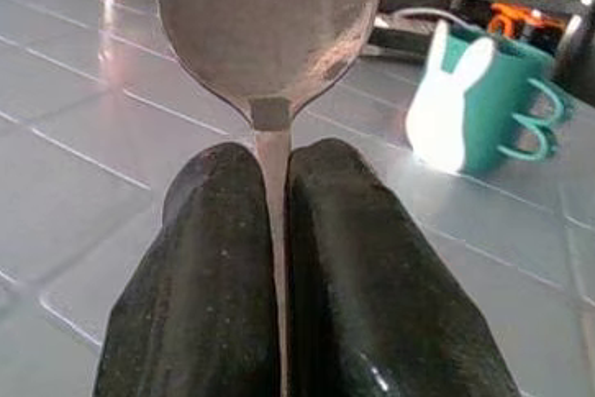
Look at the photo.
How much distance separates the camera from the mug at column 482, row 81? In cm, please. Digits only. 43.9
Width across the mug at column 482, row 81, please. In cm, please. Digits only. 9.1
